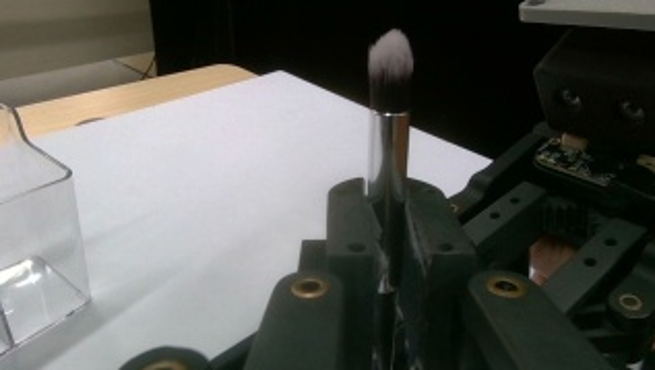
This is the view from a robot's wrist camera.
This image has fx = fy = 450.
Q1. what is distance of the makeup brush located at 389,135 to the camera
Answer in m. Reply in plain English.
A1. The estimated depth of the makeup brush located at 389,135 from the camera is 0.087m.

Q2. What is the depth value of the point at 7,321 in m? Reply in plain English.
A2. By my estimate, the point at 7,321 is 0.213m from the camera.

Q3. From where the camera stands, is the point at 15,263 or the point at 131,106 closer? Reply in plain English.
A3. Of the point at 15,263 and the point at 131,106, the camera is closer to the point at 15,263.

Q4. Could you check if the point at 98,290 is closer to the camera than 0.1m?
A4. No.

